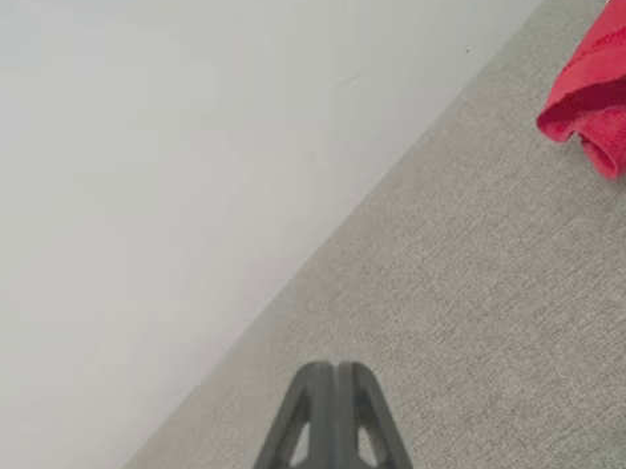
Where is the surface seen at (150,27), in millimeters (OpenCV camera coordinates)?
(-131, -168, 546)

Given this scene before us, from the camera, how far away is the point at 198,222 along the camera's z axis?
62.2 cm

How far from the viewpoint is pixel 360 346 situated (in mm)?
308

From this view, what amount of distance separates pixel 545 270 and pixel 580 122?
54 millimetres

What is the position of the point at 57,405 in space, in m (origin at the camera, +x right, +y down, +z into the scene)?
(-0.270, 0.183, 0.694)

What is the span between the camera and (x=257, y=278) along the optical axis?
0.652 m

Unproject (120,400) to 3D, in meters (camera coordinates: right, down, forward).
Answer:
(-0.205, 0.179, 0.698)

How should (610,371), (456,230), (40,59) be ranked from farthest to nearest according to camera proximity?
1. (40,59)
2. (456,230)
3. (610,371)

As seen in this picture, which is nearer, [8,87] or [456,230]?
[456,230]

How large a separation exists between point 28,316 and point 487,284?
20.70 inches

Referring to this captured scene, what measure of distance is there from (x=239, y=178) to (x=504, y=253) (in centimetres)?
37.8

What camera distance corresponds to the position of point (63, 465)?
28.65 inches

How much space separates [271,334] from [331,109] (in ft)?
0.806

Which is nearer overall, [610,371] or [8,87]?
[610,371]

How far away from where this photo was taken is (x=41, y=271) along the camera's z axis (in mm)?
628

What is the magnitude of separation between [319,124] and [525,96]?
0.289 meters

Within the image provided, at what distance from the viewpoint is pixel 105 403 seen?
698 mm

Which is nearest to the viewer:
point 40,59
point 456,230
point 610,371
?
point 610,371

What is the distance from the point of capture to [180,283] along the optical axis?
25.44 inches

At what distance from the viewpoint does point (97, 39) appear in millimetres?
547

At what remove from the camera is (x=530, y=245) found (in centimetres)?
25.1

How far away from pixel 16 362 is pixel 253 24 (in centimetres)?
41.0
